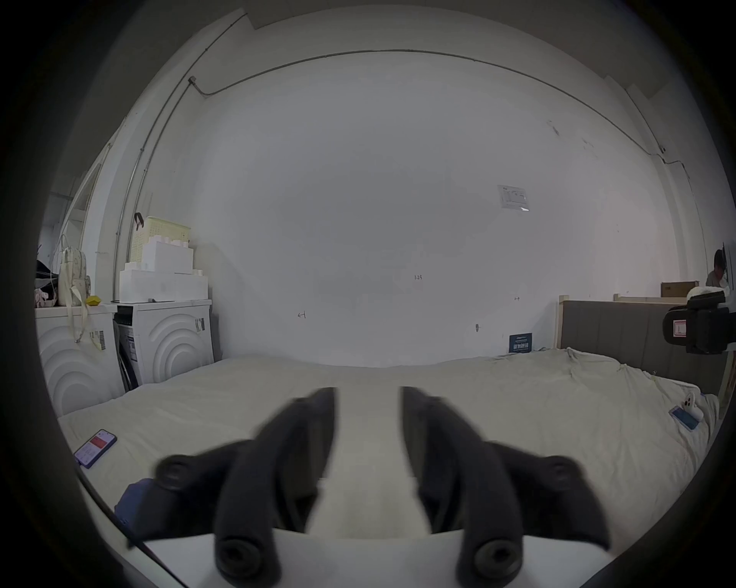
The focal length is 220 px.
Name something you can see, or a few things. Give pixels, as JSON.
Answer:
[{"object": "phone", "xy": [94, 447]}]

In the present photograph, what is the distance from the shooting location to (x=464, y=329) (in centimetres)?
110.3

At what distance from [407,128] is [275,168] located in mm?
891

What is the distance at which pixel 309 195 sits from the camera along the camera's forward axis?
1.161m

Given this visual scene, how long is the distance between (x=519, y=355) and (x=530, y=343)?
0.584 ft

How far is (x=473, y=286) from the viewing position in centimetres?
110.0

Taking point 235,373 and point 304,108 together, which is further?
point 304,108

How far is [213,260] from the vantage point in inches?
48.16

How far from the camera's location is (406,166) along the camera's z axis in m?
1.119

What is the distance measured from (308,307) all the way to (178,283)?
0.764 m

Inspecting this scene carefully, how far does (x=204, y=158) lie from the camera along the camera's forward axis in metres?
1.239

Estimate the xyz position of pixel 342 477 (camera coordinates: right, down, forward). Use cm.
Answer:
(-5.0, 35.9, 32.6)

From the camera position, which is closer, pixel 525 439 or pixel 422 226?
pixel 525 439

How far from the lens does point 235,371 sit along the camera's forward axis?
2.823 ft

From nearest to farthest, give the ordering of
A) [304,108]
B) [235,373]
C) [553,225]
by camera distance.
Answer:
[235,373]
[553,225]
[304,108]

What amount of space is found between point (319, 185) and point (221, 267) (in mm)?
823

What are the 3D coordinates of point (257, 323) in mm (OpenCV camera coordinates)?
(-668, 174, 1195)

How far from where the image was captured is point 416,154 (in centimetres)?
111.4
